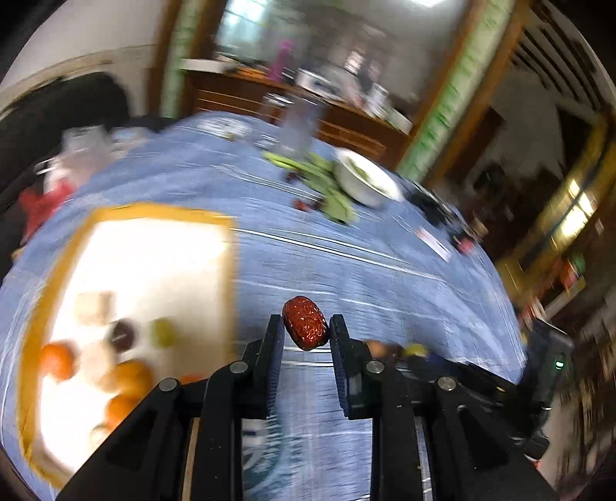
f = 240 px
What are the coordinates, in centimeters, of the red date in a camera-centered frame with axes x right, y down, z forward?
Answer: (0.0, 3.2, 11.6)
